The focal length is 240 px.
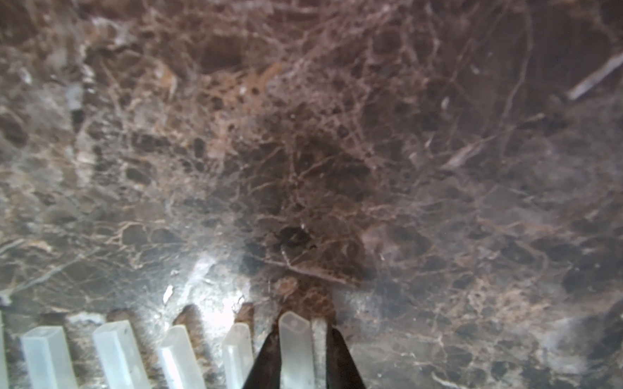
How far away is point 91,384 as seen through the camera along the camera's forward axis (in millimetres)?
95

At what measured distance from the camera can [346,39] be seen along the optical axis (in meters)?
0.070

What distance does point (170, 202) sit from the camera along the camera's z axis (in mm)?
79

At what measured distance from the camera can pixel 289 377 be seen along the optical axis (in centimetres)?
9.2

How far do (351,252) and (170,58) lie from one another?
81 mm

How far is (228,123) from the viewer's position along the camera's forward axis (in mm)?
74

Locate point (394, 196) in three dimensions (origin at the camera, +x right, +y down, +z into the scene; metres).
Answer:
(0.028, 0.001, 0.082)

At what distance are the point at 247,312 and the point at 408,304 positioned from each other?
2.48 inches

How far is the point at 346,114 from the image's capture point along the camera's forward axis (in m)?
0.075

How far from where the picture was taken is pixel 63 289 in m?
0.085

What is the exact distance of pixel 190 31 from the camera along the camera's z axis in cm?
6.8

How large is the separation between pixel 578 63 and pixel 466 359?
0.104 meters

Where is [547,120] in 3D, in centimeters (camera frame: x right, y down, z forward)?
(7.3, -2.1, 7.8)

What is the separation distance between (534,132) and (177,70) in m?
0.111

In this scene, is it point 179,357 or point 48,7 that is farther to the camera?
point 179,357

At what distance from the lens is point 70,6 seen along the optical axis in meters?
0.065

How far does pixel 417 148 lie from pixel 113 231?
4.23 inches

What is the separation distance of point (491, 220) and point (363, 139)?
0.053m

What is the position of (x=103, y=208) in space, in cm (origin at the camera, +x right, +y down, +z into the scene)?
(-7.2, 0.5, 7.8)
